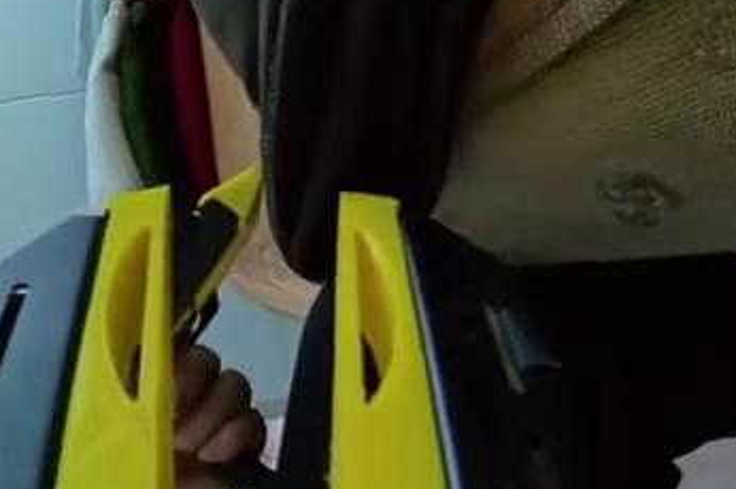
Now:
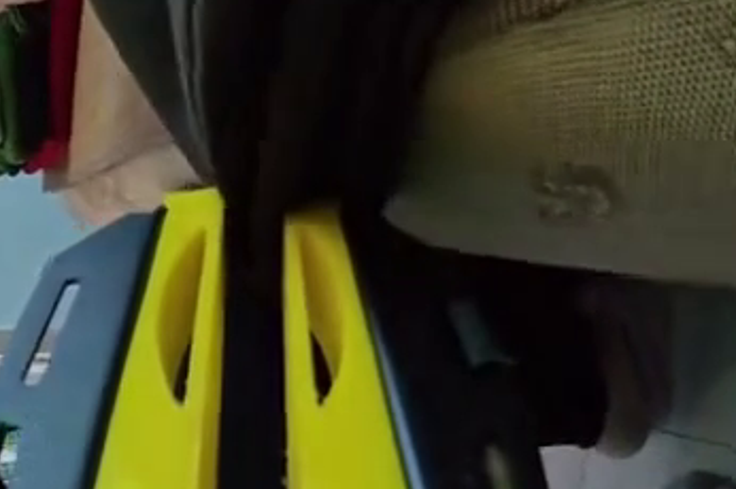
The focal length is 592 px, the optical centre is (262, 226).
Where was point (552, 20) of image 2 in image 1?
[562, 67]
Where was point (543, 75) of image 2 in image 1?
[573, 110]
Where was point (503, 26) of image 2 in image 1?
[529, 80]
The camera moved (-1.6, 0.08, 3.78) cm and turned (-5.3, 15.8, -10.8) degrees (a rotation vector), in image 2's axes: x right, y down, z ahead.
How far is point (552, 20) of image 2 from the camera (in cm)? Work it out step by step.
Match in image 1: (562, 67)
Lens distortion: too large to triangulate
Depth by eye ≈ 10.9 cm
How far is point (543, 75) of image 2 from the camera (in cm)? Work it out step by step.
Match in image 1: (573, 110)
Lens distortion: too large to triangulate
Depth by eye ≈ 12.1 cm
